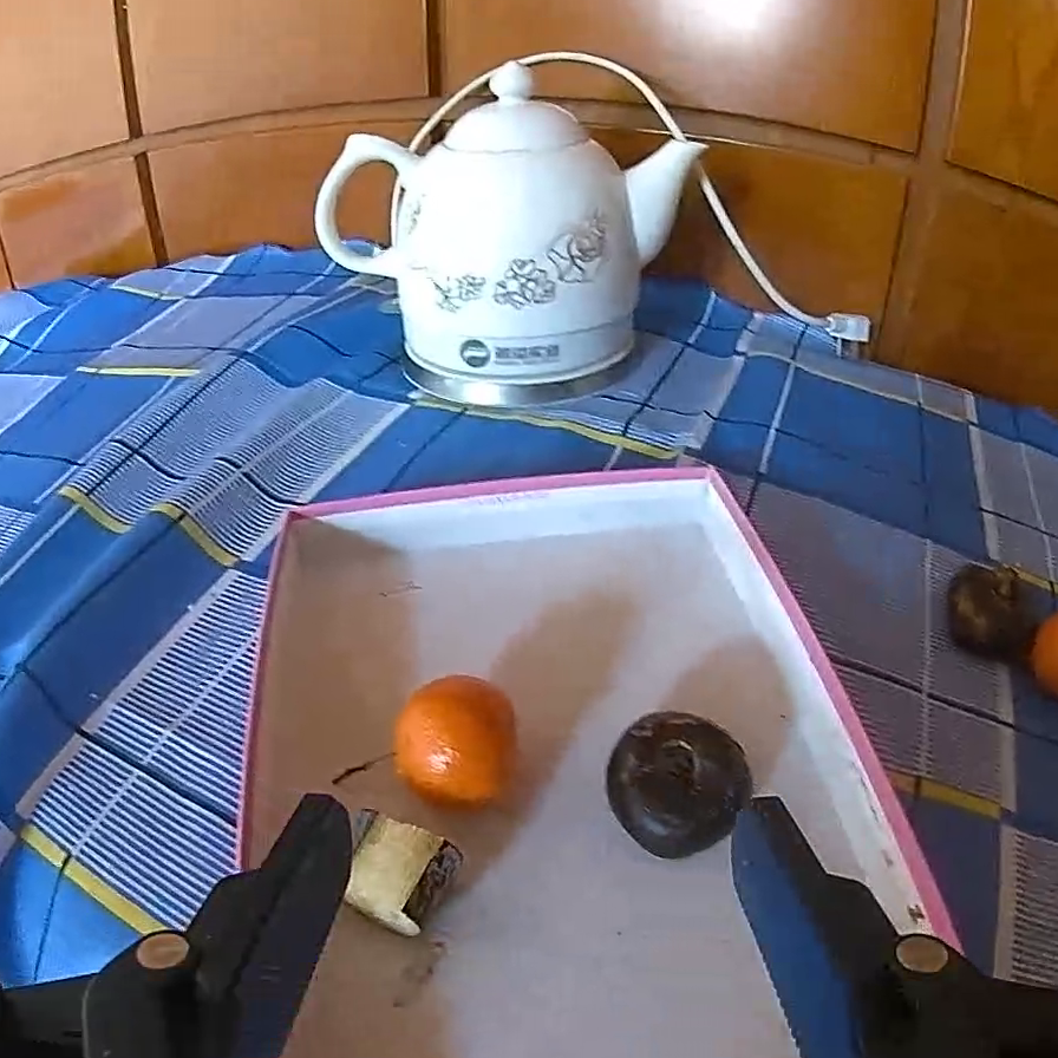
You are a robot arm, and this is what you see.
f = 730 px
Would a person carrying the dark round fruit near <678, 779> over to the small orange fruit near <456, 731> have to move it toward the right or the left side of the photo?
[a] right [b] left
b
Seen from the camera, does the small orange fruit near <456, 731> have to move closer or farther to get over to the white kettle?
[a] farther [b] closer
a
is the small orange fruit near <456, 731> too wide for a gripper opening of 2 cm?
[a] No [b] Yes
b
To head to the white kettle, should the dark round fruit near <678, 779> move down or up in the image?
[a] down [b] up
b
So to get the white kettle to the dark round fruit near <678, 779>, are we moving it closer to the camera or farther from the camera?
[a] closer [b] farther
a
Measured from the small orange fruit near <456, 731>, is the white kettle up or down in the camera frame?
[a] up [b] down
a
